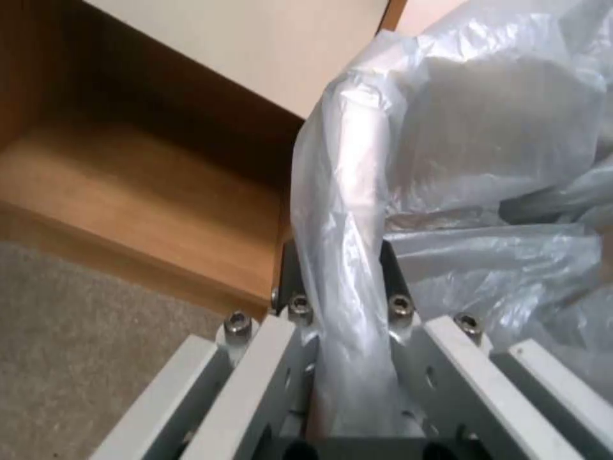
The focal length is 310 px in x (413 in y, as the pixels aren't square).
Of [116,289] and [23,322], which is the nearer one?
[23,322]

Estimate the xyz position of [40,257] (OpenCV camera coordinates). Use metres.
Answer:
(-0.341, 0.028, 0.396)

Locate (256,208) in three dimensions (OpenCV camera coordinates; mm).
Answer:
(-81, -25, 520)

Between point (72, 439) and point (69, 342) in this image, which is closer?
point (72, 439)

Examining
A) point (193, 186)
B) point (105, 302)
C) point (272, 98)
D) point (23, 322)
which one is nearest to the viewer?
point (272, 98)

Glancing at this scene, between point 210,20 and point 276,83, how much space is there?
0.218ft

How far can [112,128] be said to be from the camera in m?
0.48

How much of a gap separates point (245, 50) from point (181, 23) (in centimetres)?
5.4

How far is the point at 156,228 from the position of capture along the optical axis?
412 millimetres

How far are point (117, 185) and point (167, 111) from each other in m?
0.18

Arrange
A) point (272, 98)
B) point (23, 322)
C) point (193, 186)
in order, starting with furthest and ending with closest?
point (193, 186) → point (23, 322) → point (272, 98)

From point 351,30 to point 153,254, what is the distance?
0.30m

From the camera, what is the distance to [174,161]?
19.63 inches

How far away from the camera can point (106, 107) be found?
50.3cm

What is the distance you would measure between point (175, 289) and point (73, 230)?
0.13 meters

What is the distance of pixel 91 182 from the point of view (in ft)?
1.34

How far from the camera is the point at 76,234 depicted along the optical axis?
1.221ft

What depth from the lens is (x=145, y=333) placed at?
1.310 feet

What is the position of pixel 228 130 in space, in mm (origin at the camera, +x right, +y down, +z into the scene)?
(-151, -145, 615)

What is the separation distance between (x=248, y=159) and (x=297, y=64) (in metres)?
0.33

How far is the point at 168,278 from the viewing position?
0.42 metres

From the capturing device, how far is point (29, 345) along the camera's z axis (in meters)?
0.34
